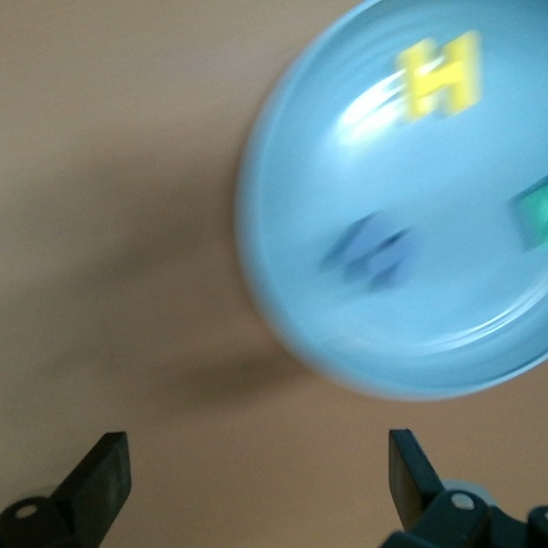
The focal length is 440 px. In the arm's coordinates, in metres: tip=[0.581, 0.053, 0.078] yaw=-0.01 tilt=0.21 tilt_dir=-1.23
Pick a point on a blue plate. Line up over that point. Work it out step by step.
Blue plate: at (469, 308)
Where the gripper would land: (256, 338)
Error right in the image: about 0.117 m
Error up in the image: about 0.015 m
Image right, in the arm's axes = (cos(yaw), sin(yaw)) = (cos(-0.01), sin(-0.01)) = (1.000, -0.010)
Image up, in the arm's axes = (-sin(yaw), cos(yaw)) = (0.010, 1.000)
Move = error right * image right + error up * image up = 0.117 * (1.000, -0.010) + 0.015 * (0.010, 1.000) = (0.117, 0.014) m
Goal = tip + move = (0.581, 0.053) + (0.117, 0.014) = (0.698, 0.067) m
Length of the move = sqrt(0.117^2 + 0.014^2) = 0.118 m
Lined up before the move (within 0.02 m)? 0.118 >= 0.02, so no
